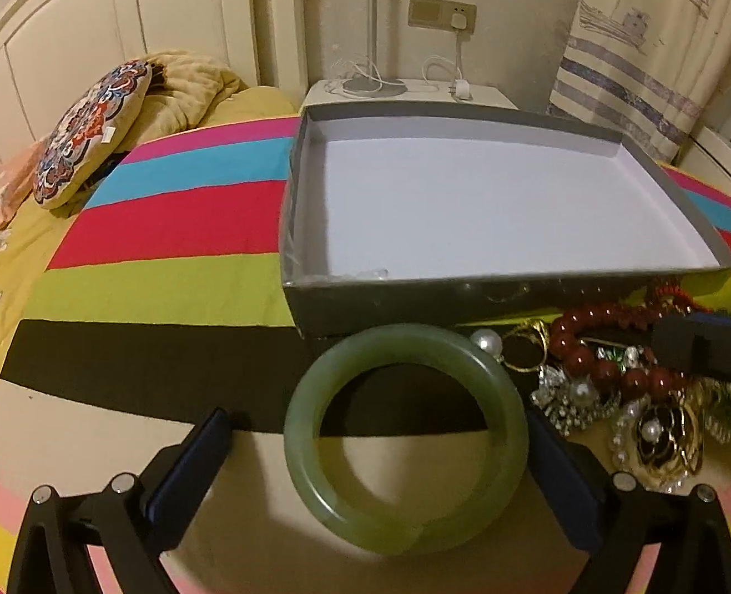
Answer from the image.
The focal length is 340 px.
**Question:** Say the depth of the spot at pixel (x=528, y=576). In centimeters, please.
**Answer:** about 7.6 cm

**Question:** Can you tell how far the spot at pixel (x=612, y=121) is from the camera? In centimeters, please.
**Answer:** about 51.0 cm

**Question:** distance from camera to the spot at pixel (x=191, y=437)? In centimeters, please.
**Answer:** about 8.9 cm

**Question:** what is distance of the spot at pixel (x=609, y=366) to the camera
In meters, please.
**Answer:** about 0.106 m

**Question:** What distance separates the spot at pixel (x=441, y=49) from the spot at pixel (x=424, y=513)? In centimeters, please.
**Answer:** about 98.2 cm

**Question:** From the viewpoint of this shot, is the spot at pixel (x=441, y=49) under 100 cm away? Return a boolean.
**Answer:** true

